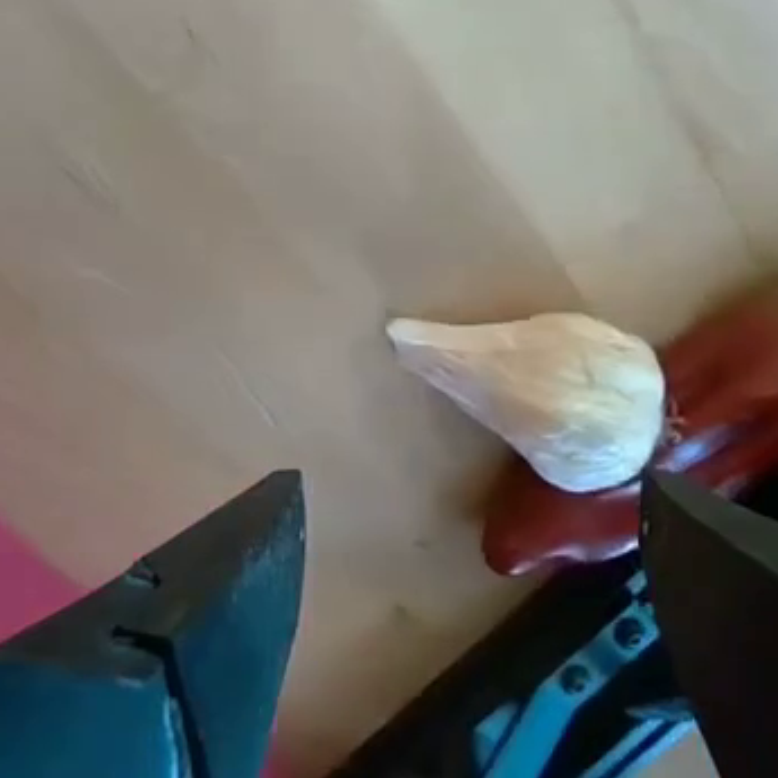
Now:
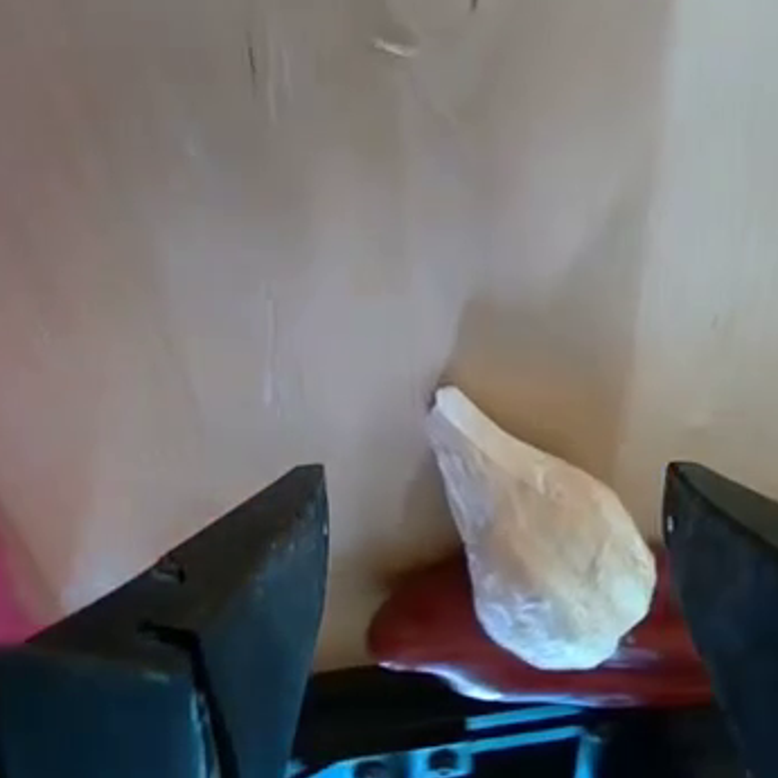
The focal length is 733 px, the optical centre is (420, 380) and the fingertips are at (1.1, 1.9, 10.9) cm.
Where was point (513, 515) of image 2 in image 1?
[505, 378]
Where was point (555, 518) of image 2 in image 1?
[539, 359]
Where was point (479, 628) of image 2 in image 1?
[565, 488]
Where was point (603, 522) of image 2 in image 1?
[578, 338]
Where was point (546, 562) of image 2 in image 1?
[551, 394]
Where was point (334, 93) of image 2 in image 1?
[145, 161]
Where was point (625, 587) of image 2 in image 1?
[625, 374]
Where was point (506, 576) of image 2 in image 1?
[529, 426]
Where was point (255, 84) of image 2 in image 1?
[90, 195]
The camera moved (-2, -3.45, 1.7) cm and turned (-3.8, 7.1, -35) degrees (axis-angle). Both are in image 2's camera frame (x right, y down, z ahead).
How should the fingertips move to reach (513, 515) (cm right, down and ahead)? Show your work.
Same point in image 1: (505, 378)
Lens distortion: small
With the camera's turn undone = (505, 378) rotated by (3.8, -7.1, 35) degrees = (420, 354)
Parallax in y = 354 - 515 = -161 px
Pixels from centre = 354 - 380 = -26 px
Depth = (focal length * move down - pixels from centre * move ahead) / parallax = (733 * (-3.45) - (-26) * 1.7) / (-161) = (-2528.85 - (-44.2)) / (-161) = -2484.65 / (-161) = 15.4 cm
Right of the camera = (x - centre x) * depth / focal length = (513 - 420) * 15.4 / 733 = 2.0 cm
Down from the camera = (y - centre y) * depth / focal length = (515 - 380) * 15.4 / 733 = 2.8 cm
Offset = (right, down, depth) - fingertips = (2.0, 2.8, 15.4) - (1.1, 1.9, 10.9) = (0.9, 0.9, 4.5) cm
Between the fingers? no
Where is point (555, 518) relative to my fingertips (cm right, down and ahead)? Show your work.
Same point in image 1: (539, 359)
Lens distortion: small
With the camera's turn undone = (539, 359) rotated by (3.8, -7.1, 35) degrees = (458, 358)
Parallax in y = 358 - 518 = -160 px
Pixels from centre = 358 - 380 = -22 px
Depth = (focal length * move down - pixels from centre * move ahead) / parallax = (733 * (-3.45) - (-22) * 1.7) / (-160) = (-2528.85 - (-37.4)) / (-160) = -2491.45 / (-160) = 15.6 cm
Right of the camera = (x - centre x) * depth / focal length = (555 - 420) * 15.6 / 733 = 2.9 cm
Down from the camera = (y - centre y) * depth / focal length = (518 - 380) * 15.6 / 733 = 2.9 cm
Offset = (right, down, depth) - fingertips = (2.9, 2.9, 15.6) - (1.1, 1.9, 10.9) = (1.8, 1.0, 4.7) cm
Between the fingers? no
